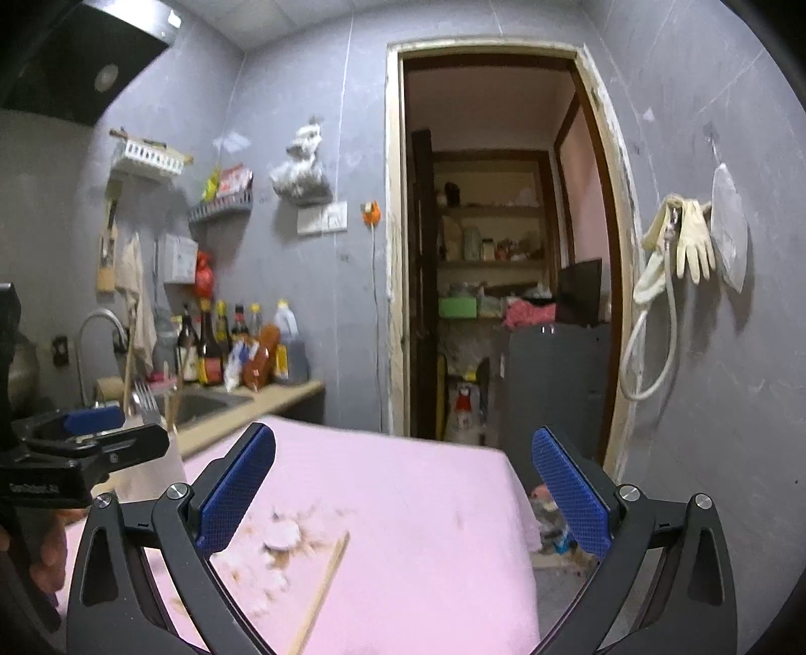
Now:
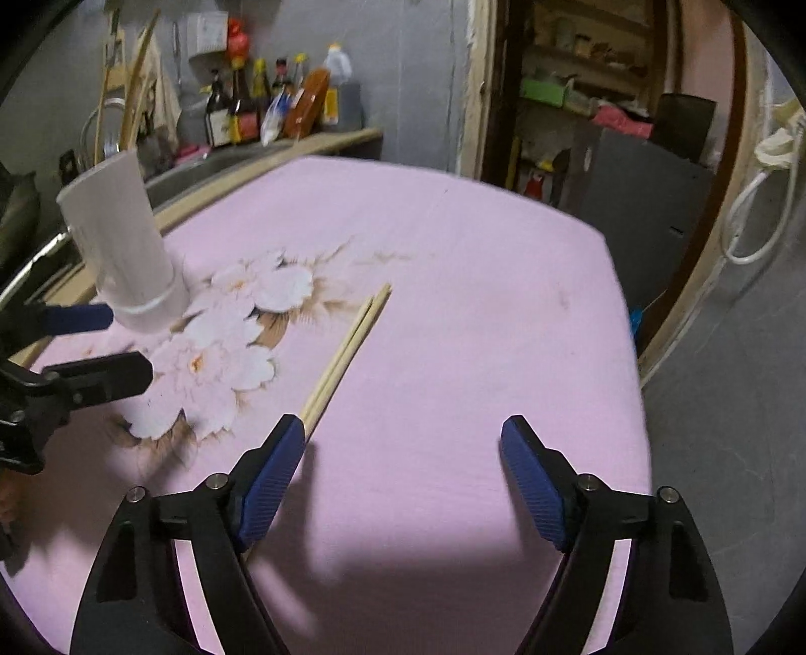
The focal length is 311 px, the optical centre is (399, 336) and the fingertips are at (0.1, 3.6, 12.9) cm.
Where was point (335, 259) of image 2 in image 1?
[311, 515]
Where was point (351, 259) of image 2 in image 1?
[321, 514]
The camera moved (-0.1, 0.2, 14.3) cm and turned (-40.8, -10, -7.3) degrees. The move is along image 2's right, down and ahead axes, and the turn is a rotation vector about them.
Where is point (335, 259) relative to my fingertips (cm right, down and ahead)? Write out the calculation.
Match in image 1: (311, 515)
Lens distortion: too large to triangulate
Depth ≈ 22.8 cm
Right of the camera ≈ -4.9 cm
Down from the camera ≈ -5.8 cm
Offset = (right, down, depth) − fingertips = (-4.9, -5.8, 22.8) − (0.1, 3.6, 12.9) = (-5.0, -9.4, 9.9) cm
If I closed now, would that point be between the fingertips? no
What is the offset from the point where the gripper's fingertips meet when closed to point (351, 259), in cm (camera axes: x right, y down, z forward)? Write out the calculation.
Match in image 1: (321, 514)
Lens distortion: too large to triangulate
Depth ≈ 22.8 cm
Right of the camera ≈ -3.6 cm
Down from the camera ≈ -5.8 cm
Offset = (right, down, depth) − fingertips = (-3.6, -5.8, 22.8) − (0.1, 3.6, 12.9) = (-3.7, -9.4, 9.9) cm
If I closed now, would that point be between the fingertips? no
